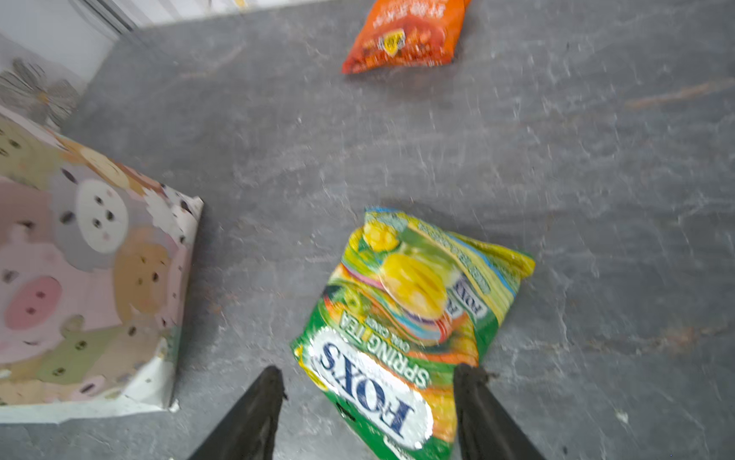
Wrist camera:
[INFO] farther target (the surface at <623, 86>, the surface at <104, 284>): the surface at <623, 86>
[INFO] distance from camera to the surface at <129, 208>: 21.9 centimeters
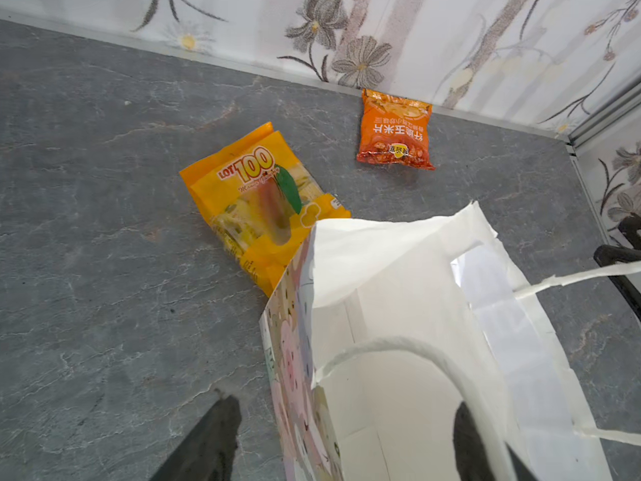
[INFO] farther target (the surface at <514, 134>, the surface at <82, 360>): the surface at <514, 134>
[INFO] distance from camera to the surface at <436, 23>: 53.2 centimeters
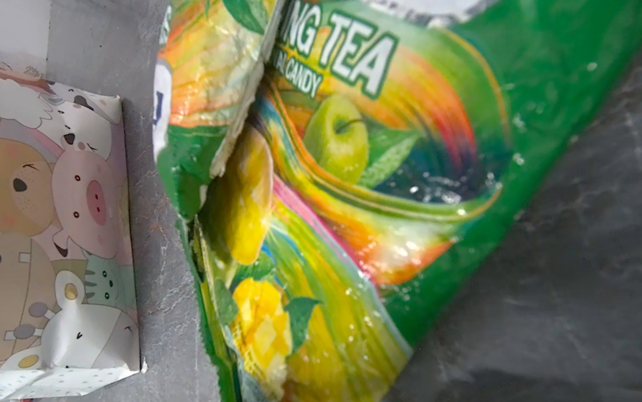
[INFO] farther target (the surface at <155, 1>, the surface at <272, 184>): the surface at <155, 1>
[INFO] distance from camera to the surface at <381, 296>: 7.1 centimeters
